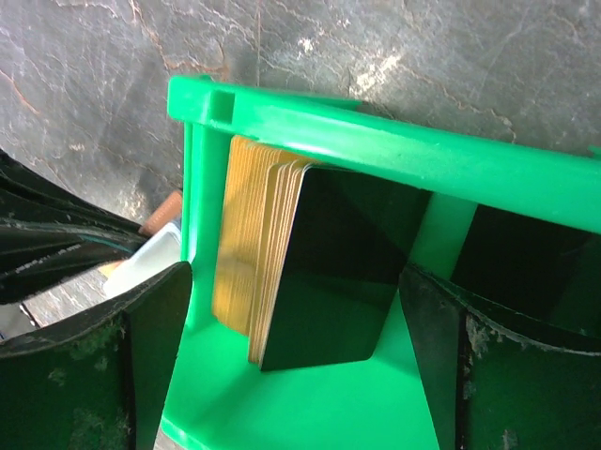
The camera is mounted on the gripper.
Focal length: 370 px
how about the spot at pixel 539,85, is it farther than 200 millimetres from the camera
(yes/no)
No
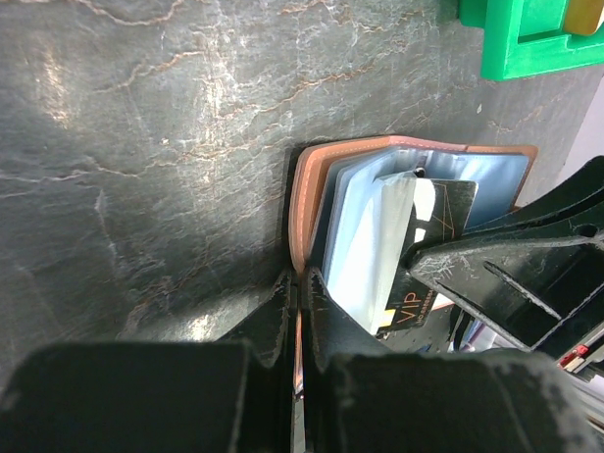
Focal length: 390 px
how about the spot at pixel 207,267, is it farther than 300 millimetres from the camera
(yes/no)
No
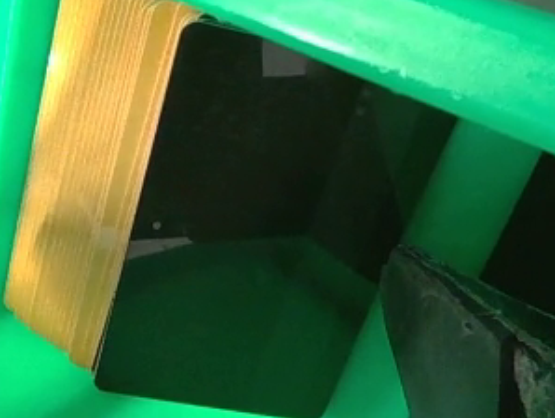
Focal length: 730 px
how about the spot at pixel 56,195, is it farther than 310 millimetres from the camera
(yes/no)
No
